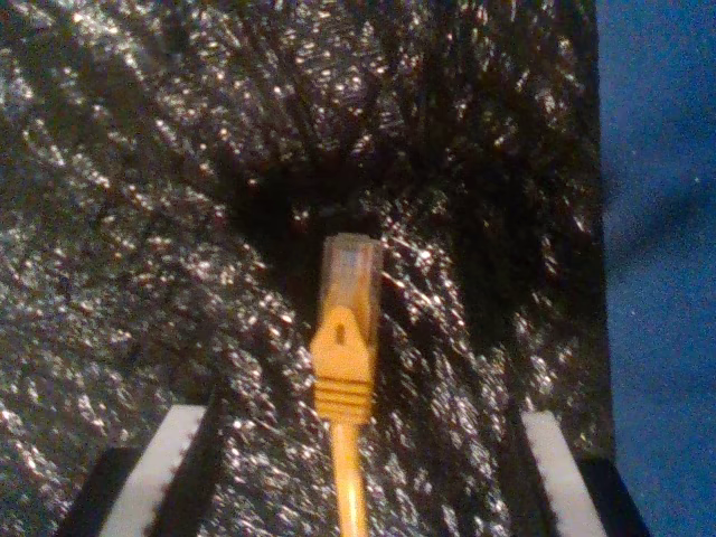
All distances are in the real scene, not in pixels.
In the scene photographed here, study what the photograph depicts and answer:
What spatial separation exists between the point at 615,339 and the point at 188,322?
9.8 centimetres

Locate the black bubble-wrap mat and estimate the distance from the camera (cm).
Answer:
(135, 224), 13.6 cm

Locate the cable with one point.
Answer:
(341, 370)

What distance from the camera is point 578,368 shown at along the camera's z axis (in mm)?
163

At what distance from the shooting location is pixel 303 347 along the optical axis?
150mm

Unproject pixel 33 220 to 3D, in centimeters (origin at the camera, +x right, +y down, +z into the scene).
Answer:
(-6.5, -0.9, 13.4)

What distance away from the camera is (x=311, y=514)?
0.551 feet

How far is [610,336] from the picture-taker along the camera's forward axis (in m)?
0.16

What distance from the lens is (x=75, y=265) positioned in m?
0.14

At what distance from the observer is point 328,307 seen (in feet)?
0.44

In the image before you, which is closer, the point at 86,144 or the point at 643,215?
the point at 86,144

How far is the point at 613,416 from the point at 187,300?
0.11m

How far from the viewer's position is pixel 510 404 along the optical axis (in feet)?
0.54

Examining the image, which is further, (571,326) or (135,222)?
(571,326)

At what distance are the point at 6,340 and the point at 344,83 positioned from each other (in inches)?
3.44

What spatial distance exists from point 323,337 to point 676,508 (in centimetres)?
11.6

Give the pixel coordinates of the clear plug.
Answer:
(352, 270)

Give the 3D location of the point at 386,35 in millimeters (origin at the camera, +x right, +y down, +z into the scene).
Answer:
(4, -43, 128)

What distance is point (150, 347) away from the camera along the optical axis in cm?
14.7
